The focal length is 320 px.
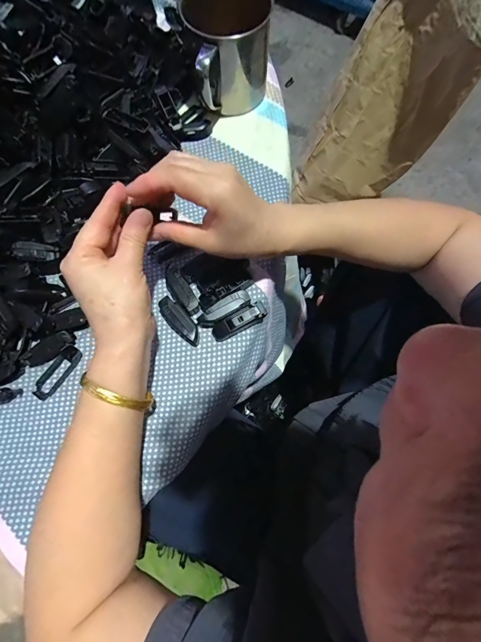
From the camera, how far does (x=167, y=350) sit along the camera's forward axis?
1.028ft

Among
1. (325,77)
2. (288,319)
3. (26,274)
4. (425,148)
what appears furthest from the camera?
(325,77)

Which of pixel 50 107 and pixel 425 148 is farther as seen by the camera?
pixel 425 148

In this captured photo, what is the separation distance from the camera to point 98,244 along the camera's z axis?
0.785 ft

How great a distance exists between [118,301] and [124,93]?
27.7 cm

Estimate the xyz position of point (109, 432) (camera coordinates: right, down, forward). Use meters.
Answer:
(-0.096, 0.082, 0.233)

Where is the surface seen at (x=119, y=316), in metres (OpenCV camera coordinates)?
(-0.087, -0.003, 0.228)

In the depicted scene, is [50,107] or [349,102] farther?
[349,102]

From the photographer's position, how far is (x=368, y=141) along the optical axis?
37.44 inches

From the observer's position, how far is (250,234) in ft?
0.834

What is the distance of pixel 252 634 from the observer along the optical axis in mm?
186

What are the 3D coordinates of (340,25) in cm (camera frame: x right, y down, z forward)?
(48.0, -142.3, 152.5)

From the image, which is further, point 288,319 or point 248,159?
point 288,319

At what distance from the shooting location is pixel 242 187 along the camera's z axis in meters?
0.244

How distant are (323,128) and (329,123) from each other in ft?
0.121

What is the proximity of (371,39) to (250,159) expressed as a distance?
714 millimetres

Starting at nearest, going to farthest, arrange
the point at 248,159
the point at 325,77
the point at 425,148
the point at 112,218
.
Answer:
the point at 112,218 → the point at 248,159 → the point at 425,148 → the point at 325,77

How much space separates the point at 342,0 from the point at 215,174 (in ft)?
6.373

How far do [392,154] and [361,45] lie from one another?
0.284m

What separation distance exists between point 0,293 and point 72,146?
0.551ft

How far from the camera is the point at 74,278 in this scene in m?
0.233

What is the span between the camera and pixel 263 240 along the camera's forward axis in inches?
10.34

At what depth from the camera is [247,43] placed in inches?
13.27
